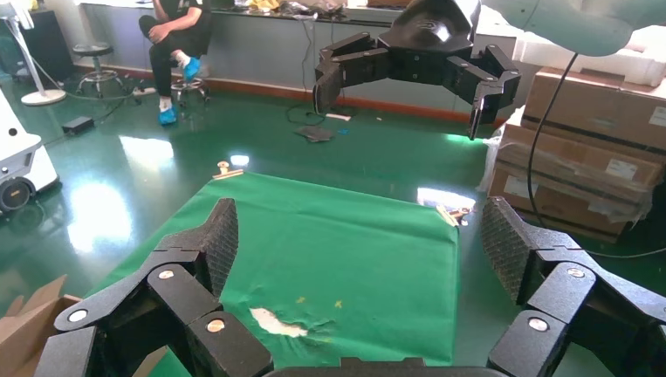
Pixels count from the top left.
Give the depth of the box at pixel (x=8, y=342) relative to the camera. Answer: 1.7 ft
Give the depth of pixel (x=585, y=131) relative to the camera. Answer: 5.3 ft
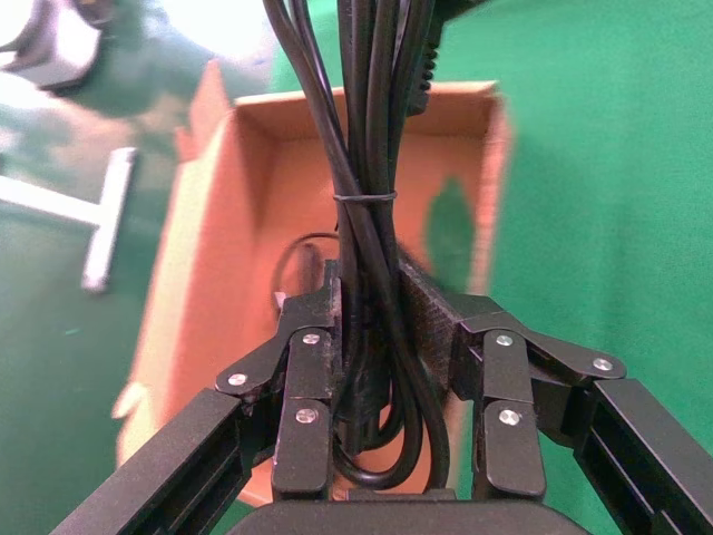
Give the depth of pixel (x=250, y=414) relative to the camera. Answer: 0.3 ft
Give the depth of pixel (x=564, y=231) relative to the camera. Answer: 0.9 ft
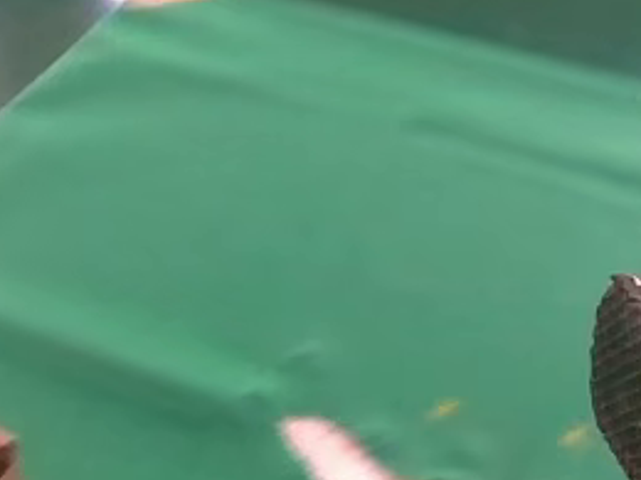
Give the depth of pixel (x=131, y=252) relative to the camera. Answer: 2.0 ft
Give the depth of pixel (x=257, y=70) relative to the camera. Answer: 2.5 ft
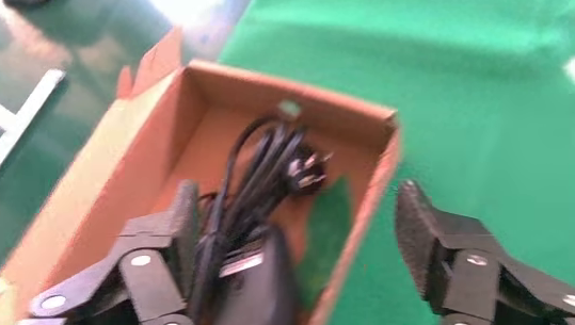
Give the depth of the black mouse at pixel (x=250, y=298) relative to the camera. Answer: 1.0 ft
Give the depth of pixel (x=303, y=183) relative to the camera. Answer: 1.1 ft
